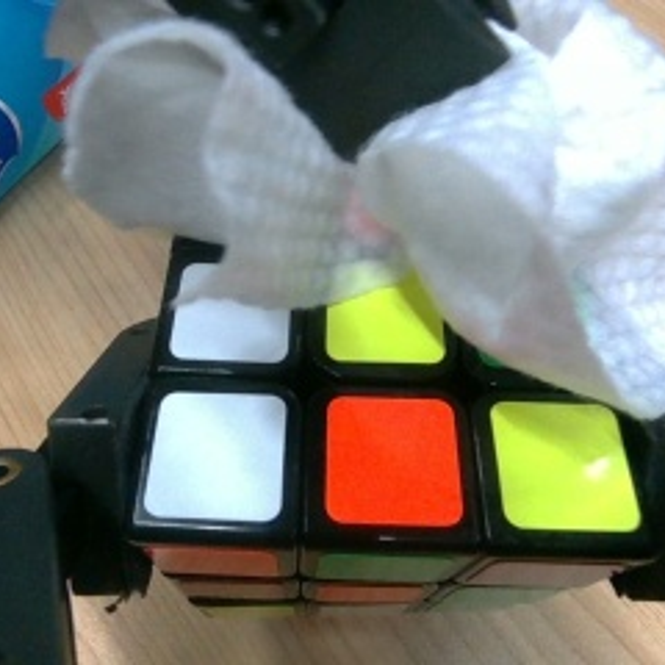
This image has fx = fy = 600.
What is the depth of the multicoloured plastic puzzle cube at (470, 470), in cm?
7.1
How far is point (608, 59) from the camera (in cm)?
7.3
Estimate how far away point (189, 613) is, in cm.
13.8
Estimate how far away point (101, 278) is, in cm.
19.0
